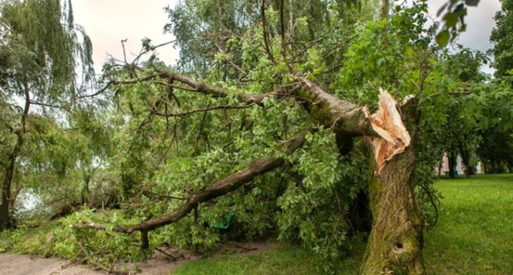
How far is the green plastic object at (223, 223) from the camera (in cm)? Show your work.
Edge pixels: (213, 228), (233, 213)
Real span ≈ 41.9 cm
Span in the image = √((233 - 213)² + (228 - 213)²) = 25 px
Focal length ≈ 390 px
Depth = focal length × real span / span in the image = 390 × 41.9 / 25 = 653.6 cm
